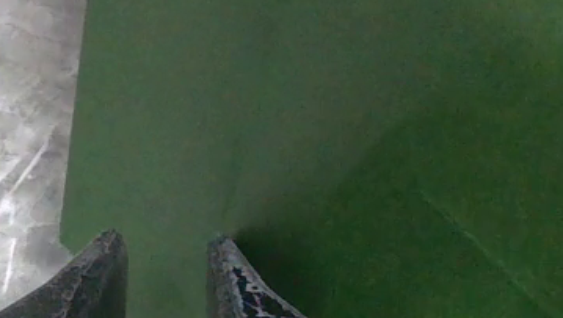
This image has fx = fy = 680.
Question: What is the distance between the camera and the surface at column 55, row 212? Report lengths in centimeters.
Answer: 23.7 cm

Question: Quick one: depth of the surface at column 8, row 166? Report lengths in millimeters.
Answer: 227 mm

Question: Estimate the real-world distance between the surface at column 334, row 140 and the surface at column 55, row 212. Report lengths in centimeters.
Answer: 14.6 cm

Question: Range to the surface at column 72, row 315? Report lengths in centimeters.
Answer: 9.3 cm

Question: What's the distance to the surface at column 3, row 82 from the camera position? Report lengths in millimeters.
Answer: 223 mm

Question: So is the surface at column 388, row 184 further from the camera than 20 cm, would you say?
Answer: No

